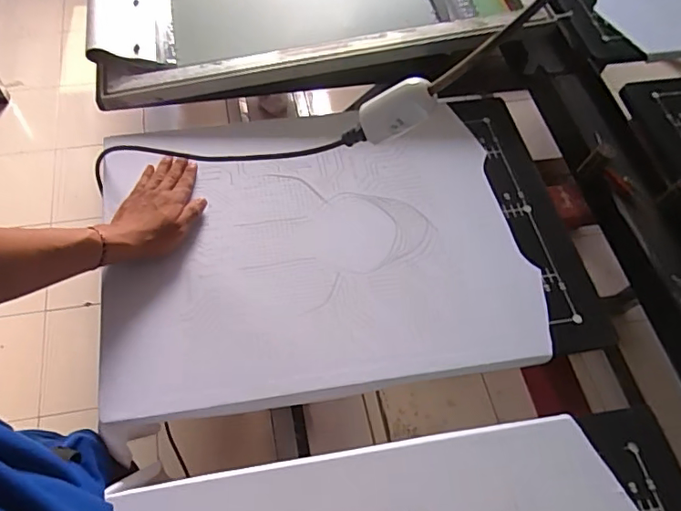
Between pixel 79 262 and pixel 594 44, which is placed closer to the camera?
pixel 79 262

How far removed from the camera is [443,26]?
77.3 cm

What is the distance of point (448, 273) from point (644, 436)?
269mm

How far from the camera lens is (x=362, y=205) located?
694mm

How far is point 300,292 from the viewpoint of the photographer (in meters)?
0.619

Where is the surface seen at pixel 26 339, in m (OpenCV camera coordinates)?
(-0.962, 0.259, 1.470)

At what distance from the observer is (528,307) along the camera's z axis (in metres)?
0.642

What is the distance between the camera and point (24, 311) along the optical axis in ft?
4.863

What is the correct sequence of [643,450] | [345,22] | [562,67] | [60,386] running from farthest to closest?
[60,386], [345,22], [562,67], [643,450]

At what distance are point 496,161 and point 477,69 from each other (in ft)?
0.614

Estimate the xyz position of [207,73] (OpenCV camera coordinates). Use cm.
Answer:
(-20.1, -27.3, 74.5)

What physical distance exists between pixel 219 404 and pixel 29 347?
4.059 feet

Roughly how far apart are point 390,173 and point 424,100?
0.919 feet

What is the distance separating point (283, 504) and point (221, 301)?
23.3cm

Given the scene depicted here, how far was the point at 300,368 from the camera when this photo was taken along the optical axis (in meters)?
0.575

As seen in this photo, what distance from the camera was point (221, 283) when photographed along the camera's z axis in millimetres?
613

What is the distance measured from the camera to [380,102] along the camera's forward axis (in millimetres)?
458

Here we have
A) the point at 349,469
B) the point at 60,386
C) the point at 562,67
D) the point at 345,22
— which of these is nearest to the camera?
the point at 349,469

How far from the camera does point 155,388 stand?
0.538 m

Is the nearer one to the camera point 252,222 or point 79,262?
point 79,262

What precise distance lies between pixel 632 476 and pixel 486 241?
301 mm

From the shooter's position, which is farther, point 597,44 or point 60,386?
point 60,386

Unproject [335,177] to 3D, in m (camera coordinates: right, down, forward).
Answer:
(-0.008, -0.109, 0.713)
